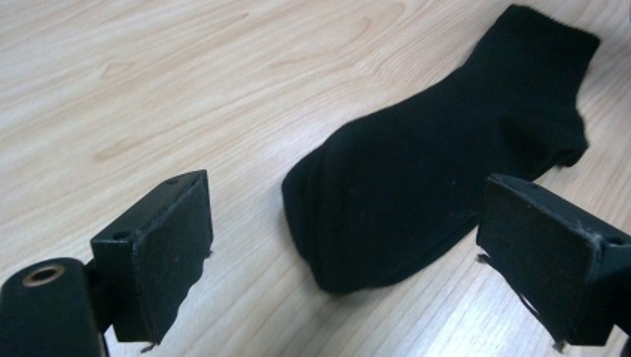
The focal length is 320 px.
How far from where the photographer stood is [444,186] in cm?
16.9

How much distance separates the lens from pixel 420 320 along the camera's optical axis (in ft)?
0.456

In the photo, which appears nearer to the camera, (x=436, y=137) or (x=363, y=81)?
(x=436, y=137)

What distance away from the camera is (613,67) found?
0.842 ft

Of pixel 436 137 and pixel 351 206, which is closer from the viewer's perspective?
pixel 351 206

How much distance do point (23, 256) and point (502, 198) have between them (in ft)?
0.604

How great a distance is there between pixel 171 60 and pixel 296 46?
85mm

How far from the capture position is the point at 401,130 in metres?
0.183

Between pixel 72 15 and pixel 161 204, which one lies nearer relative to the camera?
pixel 161 204

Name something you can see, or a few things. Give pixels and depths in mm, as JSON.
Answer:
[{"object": "black sock", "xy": [438, 162], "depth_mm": 175}]

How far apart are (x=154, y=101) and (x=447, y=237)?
180mm

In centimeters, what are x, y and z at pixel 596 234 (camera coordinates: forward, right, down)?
(6.2, 5.4, 1.1)

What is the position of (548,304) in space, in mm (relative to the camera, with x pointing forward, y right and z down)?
(71, 52, 28)

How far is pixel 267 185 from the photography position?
6.60 inches

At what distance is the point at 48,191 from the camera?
15.4 centimetres

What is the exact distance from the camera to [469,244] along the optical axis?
0.527ft

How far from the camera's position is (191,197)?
0.084m

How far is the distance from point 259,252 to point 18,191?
119 millimetres
